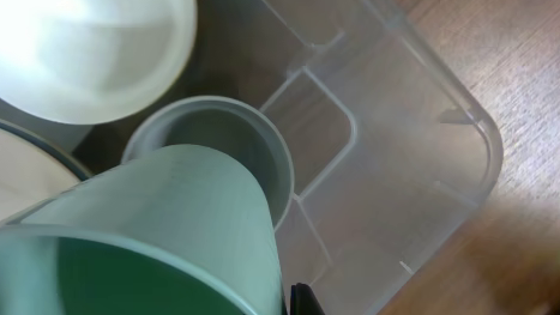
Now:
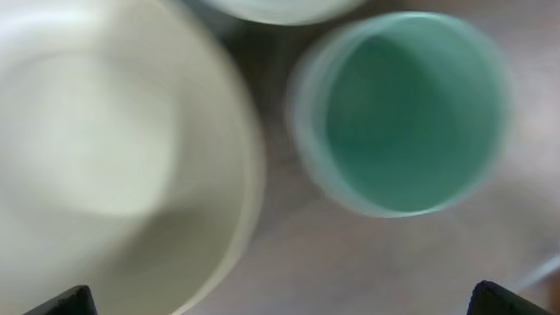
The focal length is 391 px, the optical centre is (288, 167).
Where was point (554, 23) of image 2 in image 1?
[400, 45]
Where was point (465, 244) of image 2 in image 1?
[390, 264]
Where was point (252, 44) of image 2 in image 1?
[123, 134]
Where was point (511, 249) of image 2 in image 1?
[436, 257]
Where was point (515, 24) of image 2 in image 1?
[363, 55]
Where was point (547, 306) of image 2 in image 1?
[493, 301]
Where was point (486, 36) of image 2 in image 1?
[340, 72]
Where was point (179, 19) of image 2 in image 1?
[18, 140]
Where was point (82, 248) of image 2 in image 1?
out of view
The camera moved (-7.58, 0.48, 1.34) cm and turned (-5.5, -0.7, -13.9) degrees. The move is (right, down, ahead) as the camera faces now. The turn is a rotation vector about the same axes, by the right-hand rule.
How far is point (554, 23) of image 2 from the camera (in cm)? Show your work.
In image 1: (400, 45)
Lens distortion: small
Corrected for the turn = (400, 45) rotated by (5.5, 0.7, 13.9) degrees = (440, 35)
Disparity in x = 440 - 554 = -114 px
Pixels from centre = 440 - 288 = 152 px
Depth = (focal length * move right - pixels from centre * move ahead) / disparity = (391 * (-7.58) - 152 * 1.34) / (-114) = (-2963.78 - 203.68) / (-114) = -3167.46 / (-114) = 27.8 cm
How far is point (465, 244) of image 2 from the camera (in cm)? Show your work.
In image 1: (390, 264)
Lens distortion: small
Corrected for the turn = (390, 264) rotated by (5.5, 0.7, 13.9) degrees = (371, 247)
Disparity in x = 371 - 465 = -94 px
Pixels from centre = 371 - 288 = 83 px
Depth = (focal length * move right - pixels from centre * move ahead) / disparity = (391 * (-7.58) - 83 * 1.34) / (-94) = (-2963.78 - 111.22) / (-94) = -3075 / (-94) = 32.7 cm
